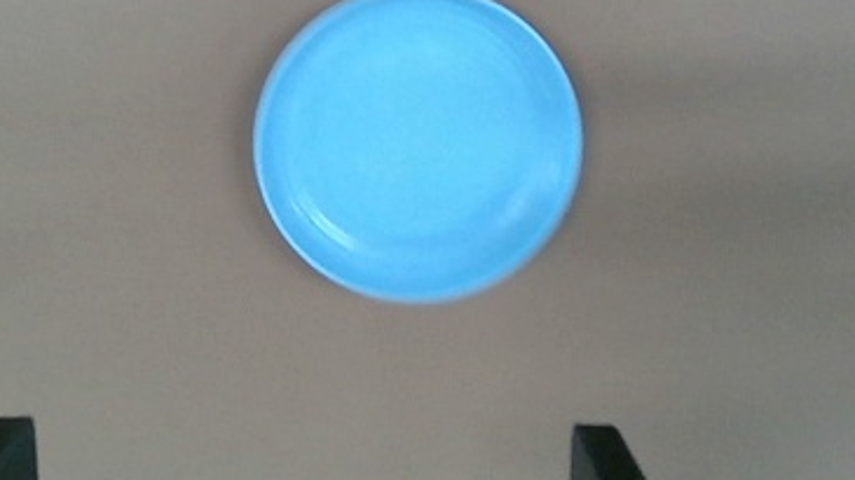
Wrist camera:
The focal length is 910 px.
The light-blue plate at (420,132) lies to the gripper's right.
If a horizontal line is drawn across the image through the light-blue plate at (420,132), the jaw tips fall below it.
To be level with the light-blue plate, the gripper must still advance 40.5 cm.
